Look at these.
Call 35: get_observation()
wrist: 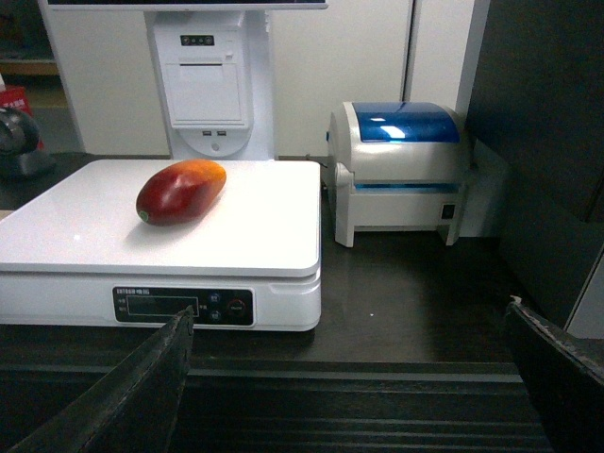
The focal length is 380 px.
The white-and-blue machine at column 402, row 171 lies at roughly 18.9 inches from the camera.
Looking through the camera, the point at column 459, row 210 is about 20.0 inches away.
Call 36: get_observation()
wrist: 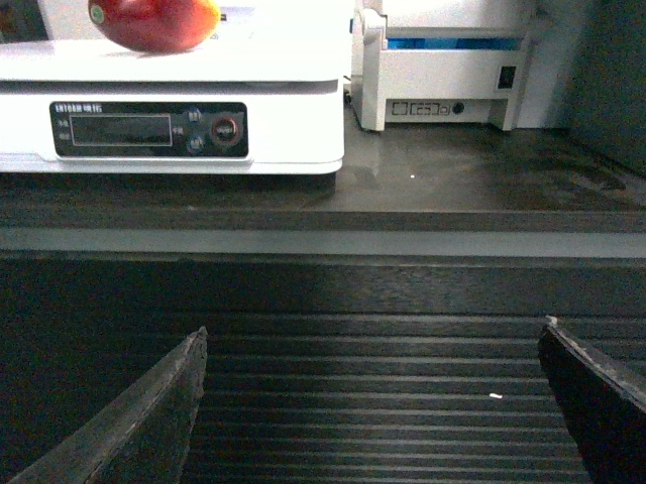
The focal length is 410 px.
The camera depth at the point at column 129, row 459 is 2.7 inches.
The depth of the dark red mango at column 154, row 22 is 11.8 inches.
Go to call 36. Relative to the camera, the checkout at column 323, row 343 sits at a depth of 13.1 inches.
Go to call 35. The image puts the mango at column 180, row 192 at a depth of 14.9 inches.
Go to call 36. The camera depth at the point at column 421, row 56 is 16.3 inches.
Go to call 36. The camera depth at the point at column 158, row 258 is 11.7 inches.
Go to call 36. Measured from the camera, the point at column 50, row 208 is 11.2 inches away.
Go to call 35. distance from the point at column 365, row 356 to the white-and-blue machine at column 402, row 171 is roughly 9.3 inches
